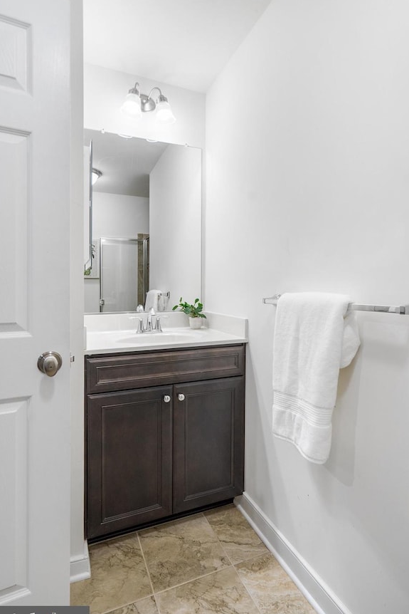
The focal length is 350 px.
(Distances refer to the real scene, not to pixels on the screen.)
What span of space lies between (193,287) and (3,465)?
1533mm

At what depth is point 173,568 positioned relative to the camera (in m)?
1.48

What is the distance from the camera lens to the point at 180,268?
2.28m

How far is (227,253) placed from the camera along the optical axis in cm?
204

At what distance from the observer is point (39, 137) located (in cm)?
103

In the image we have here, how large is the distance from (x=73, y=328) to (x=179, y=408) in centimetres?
64

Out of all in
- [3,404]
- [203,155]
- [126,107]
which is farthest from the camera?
[203,155]

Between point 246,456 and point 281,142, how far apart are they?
5.13ft

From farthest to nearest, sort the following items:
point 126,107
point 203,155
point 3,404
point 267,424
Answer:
point 203,155, point 126,107, point 267,424, point 3,404

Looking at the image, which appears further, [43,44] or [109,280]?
[109,280]

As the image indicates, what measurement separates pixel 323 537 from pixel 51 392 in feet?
3.60

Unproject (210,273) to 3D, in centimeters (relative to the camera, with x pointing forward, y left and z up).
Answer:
(226, -4, 22)

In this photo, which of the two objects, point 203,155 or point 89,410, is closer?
point 89,410

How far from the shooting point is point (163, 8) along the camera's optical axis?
5.31ft

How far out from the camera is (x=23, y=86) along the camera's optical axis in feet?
3.30

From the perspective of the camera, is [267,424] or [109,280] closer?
[267,424]

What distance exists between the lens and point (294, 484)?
1.45 metres

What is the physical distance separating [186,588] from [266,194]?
1.71m

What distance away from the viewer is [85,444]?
1.50m

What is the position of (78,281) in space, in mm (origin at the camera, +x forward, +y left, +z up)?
(1415, 515, 107)

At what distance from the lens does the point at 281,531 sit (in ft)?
5.08

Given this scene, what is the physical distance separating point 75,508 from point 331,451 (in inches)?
41.5

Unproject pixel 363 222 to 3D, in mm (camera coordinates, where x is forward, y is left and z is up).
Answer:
(1106, -510, 272)
